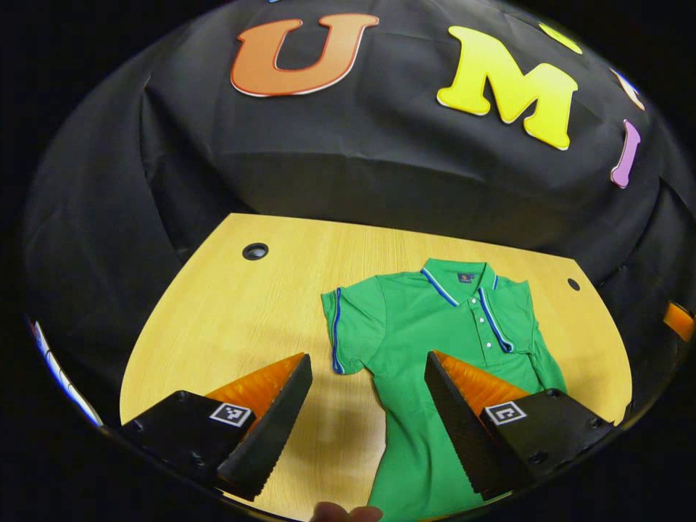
Seen from the camera, of the spot at pixel (246, 119) and the spot at pixel (195, 246) the further one is the spot at pixel (195, 246).
Comparing the spot at pixel (207, 190) with the spot at pixel (479, 316), the nearer to the camera is the spot at pixel (479, 316).
From the viewpoint of this photo, the spot at pixel (306, 236) is 491mm away.
